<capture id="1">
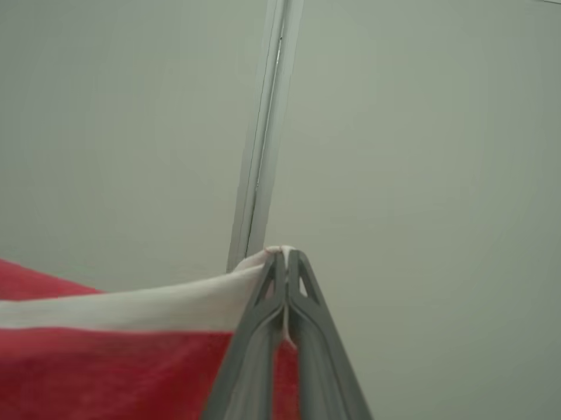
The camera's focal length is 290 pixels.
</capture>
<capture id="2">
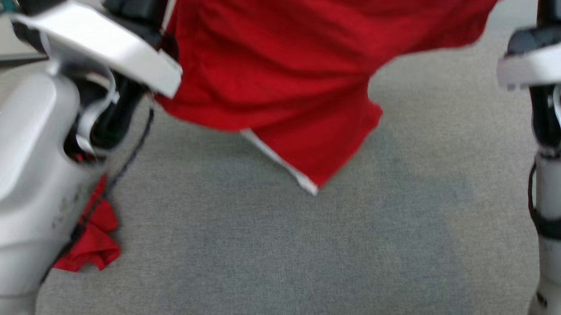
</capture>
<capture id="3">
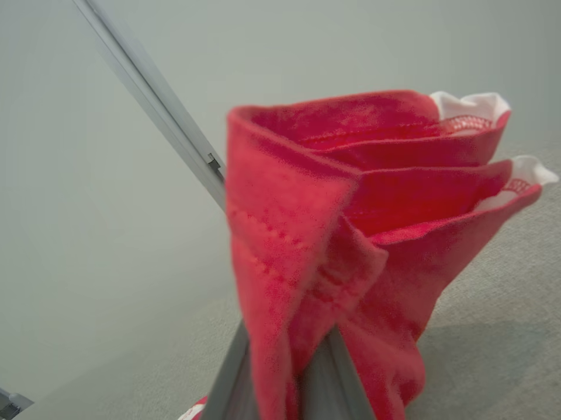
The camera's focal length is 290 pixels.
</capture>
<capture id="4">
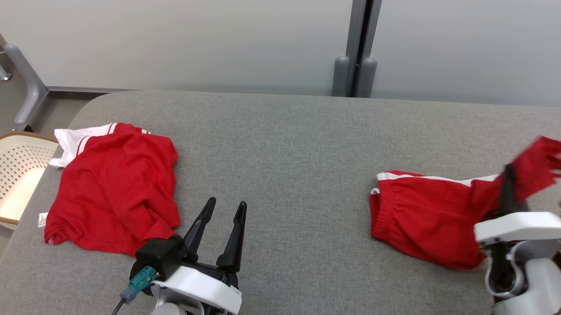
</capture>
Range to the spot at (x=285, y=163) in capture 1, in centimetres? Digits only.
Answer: 58.8
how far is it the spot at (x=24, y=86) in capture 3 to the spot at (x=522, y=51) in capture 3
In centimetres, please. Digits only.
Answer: 92.0
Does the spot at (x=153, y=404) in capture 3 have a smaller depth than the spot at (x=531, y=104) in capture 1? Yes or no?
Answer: yes
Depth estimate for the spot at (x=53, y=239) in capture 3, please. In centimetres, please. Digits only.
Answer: 66.7
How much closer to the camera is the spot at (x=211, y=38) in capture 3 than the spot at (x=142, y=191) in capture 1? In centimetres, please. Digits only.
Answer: 8.0
